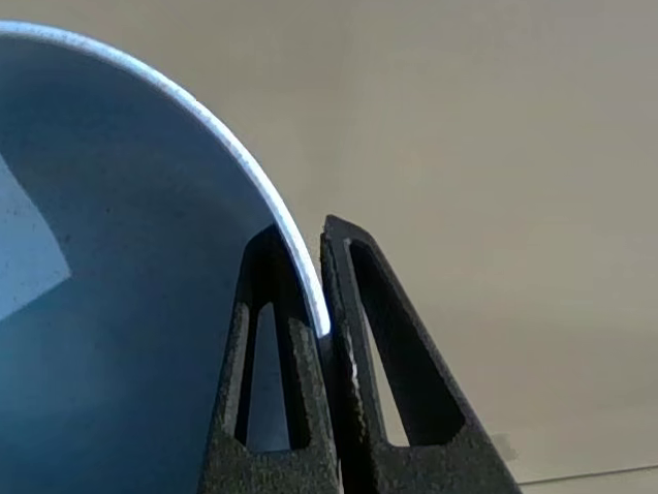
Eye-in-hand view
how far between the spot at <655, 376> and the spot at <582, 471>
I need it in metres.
0.072

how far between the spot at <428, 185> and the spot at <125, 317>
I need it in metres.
0.141

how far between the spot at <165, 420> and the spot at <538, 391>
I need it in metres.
0.207

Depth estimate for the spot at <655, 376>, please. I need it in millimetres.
298

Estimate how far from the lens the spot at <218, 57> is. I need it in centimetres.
25.2

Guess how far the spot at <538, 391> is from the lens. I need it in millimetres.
316

